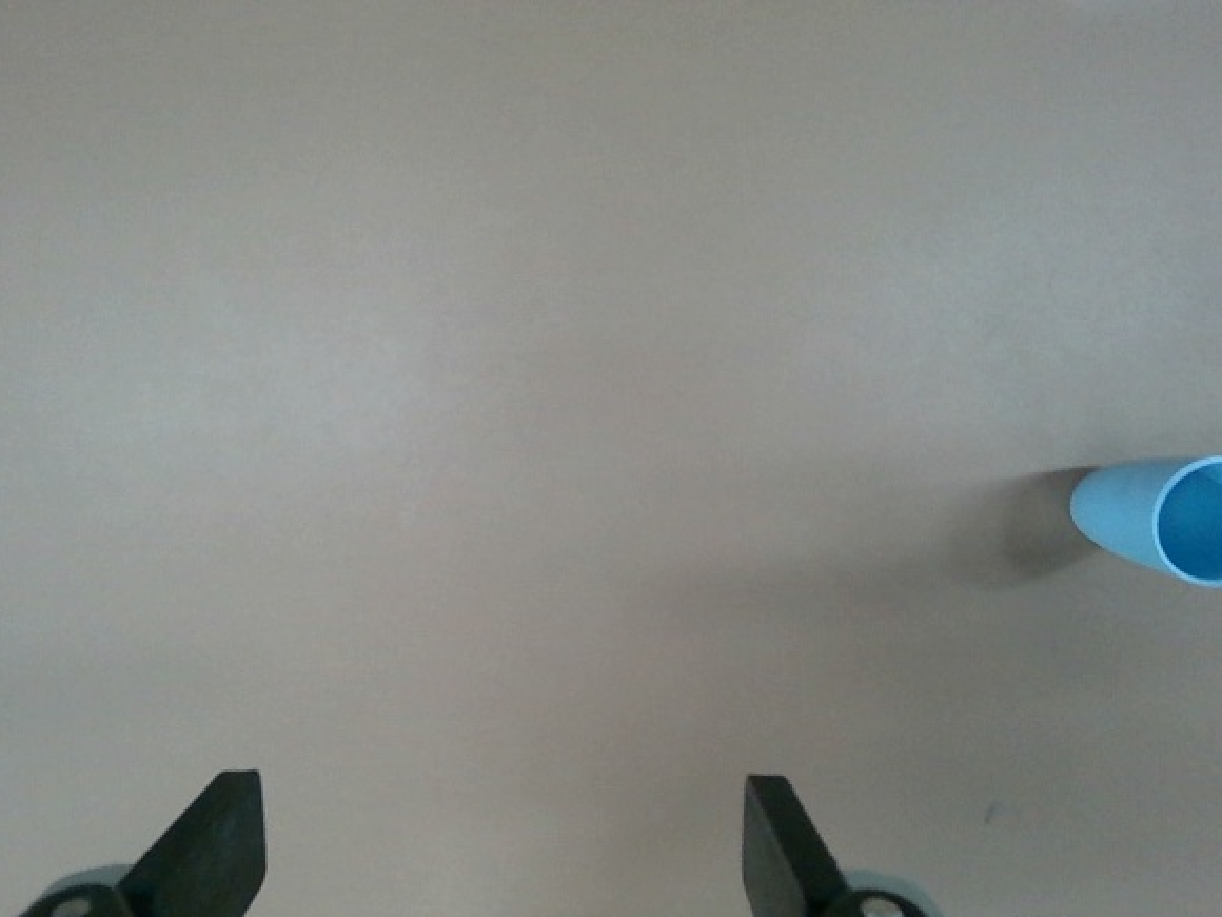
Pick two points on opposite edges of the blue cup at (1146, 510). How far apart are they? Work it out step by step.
Real size ~ 7.0 cm
Edge pixels: (1146, 460), (1146, 566)
Size in the image = 566 - 460 = 106 px
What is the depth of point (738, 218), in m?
0.566
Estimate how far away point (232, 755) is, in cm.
62.0
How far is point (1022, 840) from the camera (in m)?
0.616
